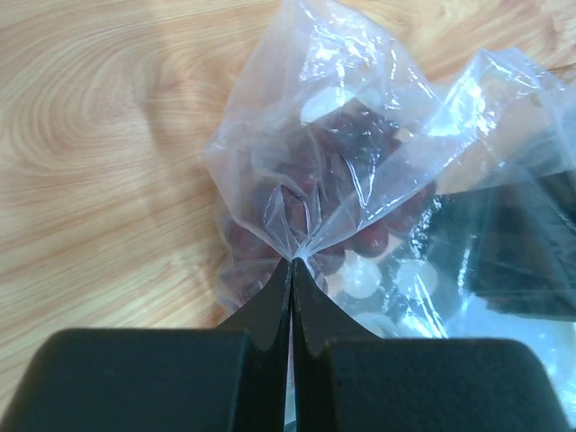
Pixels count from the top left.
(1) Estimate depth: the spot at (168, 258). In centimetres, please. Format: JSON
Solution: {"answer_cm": 17.9}
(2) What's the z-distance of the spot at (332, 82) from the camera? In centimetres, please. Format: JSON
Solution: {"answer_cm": 21.5}
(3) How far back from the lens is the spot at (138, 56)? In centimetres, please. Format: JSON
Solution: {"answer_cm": 15.3}
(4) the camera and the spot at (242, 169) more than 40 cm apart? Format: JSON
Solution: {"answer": false}
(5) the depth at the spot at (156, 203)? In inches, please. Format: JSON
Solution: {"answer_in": 6.7}
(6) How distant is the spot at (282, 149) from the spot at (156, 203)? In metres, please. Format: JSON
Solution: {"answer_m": 0.071}
